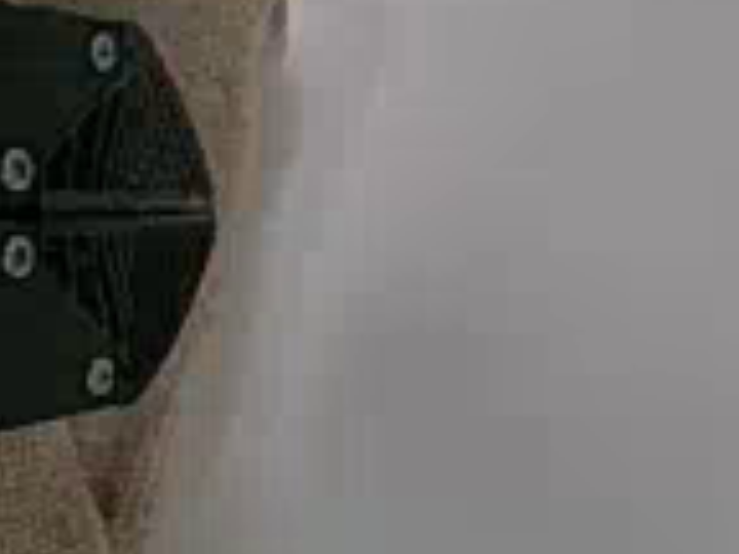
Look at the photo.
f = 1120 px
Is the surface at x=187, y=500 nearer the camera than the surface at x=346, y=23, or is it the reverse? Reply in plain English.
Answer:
The surface at x=187, y=500 is the nearer one.
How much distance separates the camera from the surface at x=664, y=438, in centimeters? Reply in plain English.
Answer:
I'd say 25.7cm.
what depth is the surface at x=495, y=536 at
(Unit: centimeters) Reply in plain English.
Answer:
24.3cm, roughly.
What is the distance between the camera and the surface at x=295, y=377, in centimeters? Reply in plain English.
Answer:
Looks like 25.7cm.
